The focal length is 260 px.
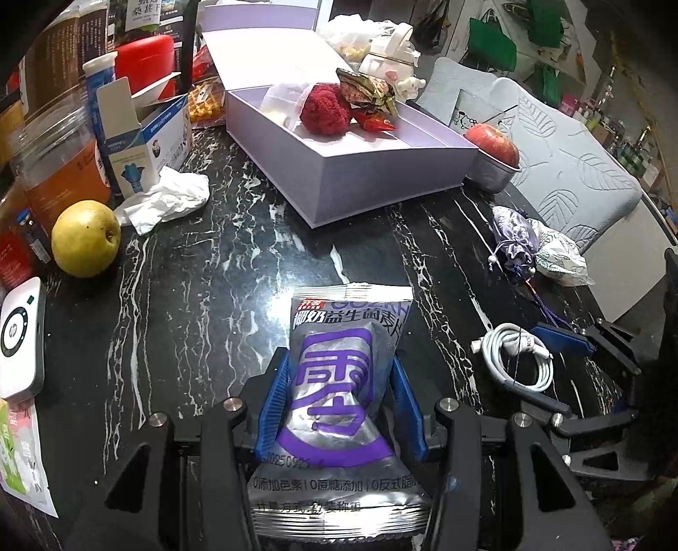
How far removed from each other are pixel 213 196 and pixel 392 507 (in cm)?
23.2

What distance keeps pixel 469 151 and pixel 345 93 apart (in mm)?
178

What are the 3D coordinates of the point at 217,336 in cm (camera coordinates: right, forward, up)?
(-6.5, 12.9, -2.7)

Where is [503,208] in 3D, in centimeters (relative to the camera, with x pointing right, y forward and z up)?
(16.6, 21.5, 7.9)

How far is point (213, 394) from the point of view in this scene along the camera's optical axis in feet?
0.36

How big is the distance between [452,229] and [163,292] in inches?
9.43

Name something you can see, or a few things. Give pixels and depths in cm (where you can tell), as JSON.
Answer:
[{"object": "grey cushioned chair", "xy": [572, 169]}, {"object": "yellow apple", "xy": [84, 239]}, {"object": "red pompom", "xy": [324, 110], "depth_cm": 24.6}, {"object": "open lilac box", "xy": [381, 169], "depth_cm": 18.1}, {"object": "red apple", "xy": [493, 144], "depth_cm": 23.5}]

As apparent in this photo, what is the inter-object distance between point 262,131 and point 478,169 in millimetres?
251

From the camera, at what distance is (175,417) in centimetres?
9.8

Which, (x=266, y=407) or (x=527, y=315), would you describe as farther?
(x=527, y=315)

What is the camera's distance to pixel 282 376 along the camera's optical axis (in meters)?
0.10

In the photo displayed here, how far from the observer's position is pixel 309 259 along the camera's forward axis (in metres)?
0.17

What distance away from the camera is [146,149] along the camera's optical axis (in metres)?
0.14

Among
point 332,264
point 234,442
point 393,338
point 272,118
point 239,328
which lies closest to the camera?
point 234,442

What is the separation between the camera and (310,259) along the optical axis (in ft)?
0.56

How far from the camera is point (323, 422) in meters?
0.07

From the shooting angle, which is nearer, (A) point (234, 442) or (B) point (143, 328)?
(A) point (234, 442)

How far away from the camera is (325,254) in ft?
0.58
